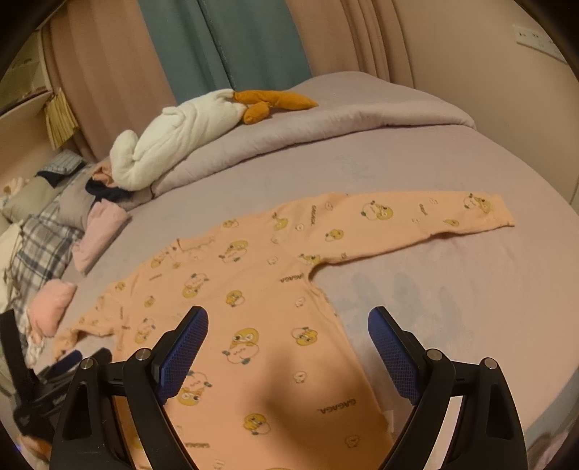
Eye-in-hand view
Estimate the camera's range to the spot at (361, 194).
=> 36cm
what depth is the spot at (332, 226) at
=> 33cm
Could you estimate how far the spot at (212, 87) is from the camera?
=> 101cm
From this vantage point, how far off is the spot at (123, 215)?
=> 57cm
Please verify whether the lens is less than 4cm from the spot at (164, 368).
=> No
